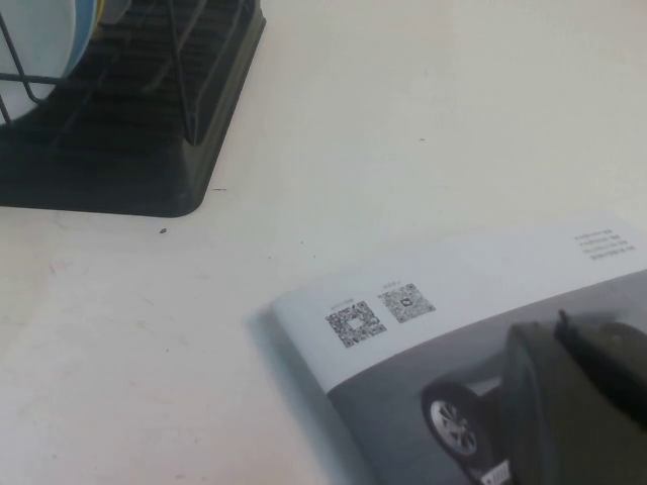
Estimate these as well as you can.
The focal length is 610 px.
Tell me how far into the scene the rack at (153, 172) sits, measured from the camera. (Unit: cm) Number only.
32.7

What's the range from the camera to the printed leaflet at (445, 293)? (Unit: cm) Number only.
28.4

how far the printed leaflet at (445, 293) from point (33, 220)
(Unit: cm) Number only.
22.7

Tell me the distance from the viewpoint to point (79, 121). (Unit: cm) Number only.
34.0

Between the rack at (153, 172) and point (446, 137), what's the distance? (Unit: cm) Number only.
19.7

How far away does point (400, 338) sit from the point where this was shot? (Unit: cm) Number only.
26.1

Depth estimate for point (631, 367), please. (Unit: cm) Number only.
9.3

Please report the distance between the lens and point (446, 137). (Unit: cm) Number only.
41.3

